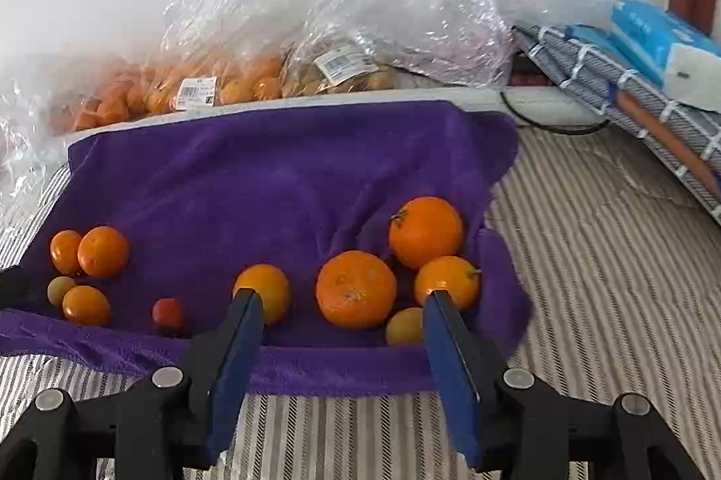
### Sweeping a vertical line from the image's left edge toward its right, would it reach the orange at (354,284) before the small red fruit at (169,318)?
no

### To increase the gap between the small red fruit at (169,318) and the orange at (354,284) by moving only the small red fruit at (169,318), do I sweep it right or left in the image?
left

